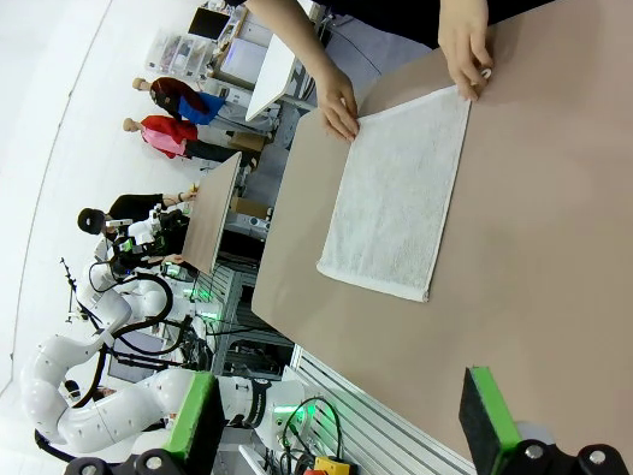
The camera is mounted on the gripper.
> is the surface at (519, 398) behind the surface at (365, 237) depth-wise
No
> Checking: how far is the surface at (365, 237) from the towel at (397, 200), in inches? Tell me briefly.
I'd say 4.0 inches.
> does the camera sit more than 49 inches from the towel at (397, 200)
No
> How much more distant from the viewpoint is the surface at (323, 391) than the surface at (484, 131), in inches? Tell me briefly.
Around 18.6 inches, I think.
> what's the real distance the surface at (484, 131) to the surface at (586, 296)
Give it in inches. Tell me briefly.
Looks like 11.0 inches.
